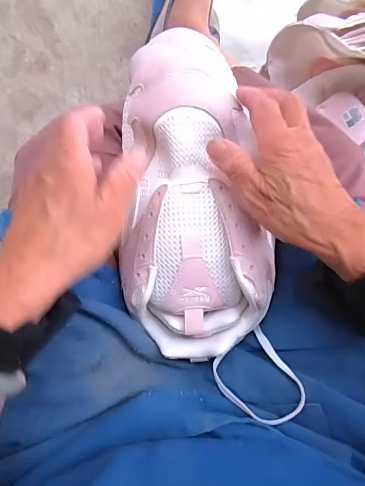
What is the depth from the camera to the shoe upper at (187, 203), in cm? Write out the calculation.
Edge pixels: (196, 31), (196, 360)
Physical size across the line of sight: about 28.7 cm
Apparent size = 360 - 31 = 329 px
Focal length: about 390 px
Depth = focal length * physical size / apparent size = 390 * 28.7 / 329 = 34.0 cm
